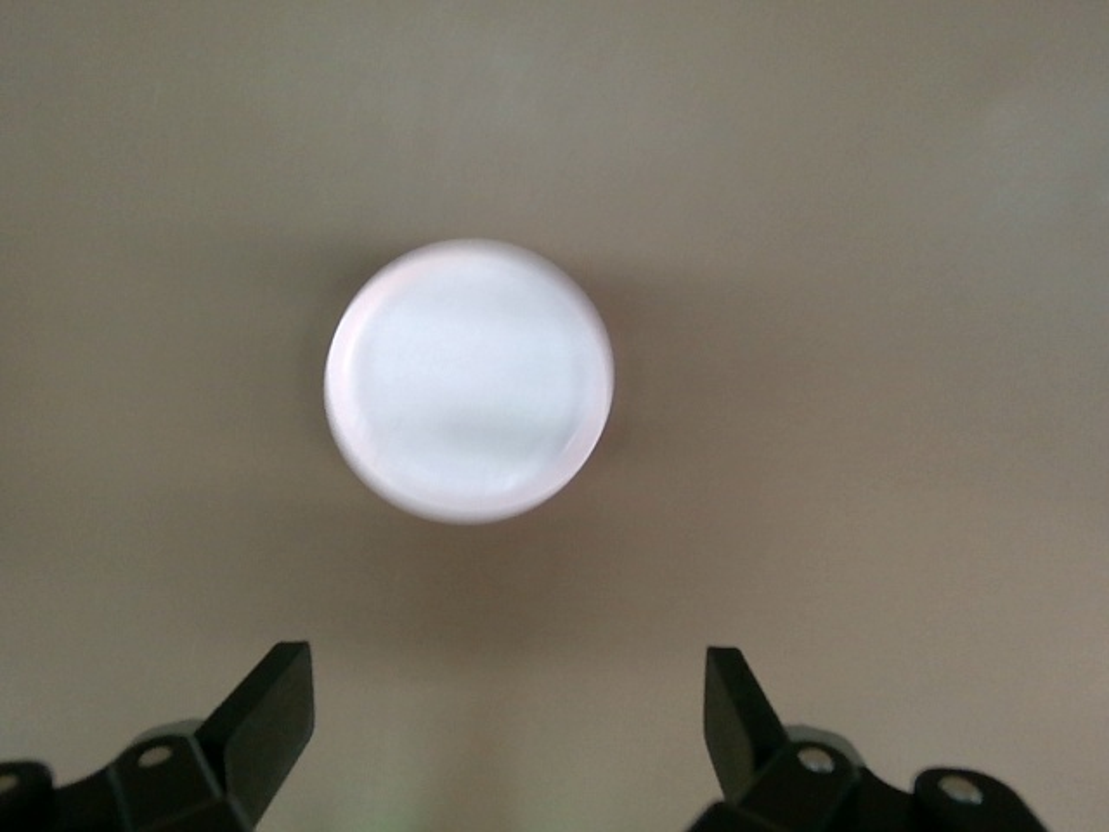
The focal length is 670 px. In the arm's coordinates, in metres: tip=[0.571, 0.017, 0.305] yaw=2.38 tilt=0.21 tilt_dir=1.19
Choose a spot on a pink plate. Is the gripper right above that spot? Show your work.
Pink plate: at (468, 380)
Where the gripper would land: (501, 369)
Error right in the picture ≈ -0.021 m
Error up in the picture ≈ -0.007 m
Picture right, in the arm's axes = (cos(yaw), sin(yaw)) = (cos(2.38), sin(2.38)) = (-0.724, 0.690)
Picture up, in the arm's axes = (-sin(yaw), cos(yaw)) = (-0.690, -0.724)
Move = error right * picture right + error up * picture up = -0.021 * (-0.724, 0.690) + (-0.007) * (-0.690, -0.724) = (0.020, -0.009) m
Target = tip + move = (0.571, 0.017) + (0.020, -0.009) = (0.591, 0.008) m
Length of the move = sqrt(0.020^2 + (-0.009)^2) = 0.022 m
Lined up (within 0.02 m)? 0.022 >= 0.02, so no
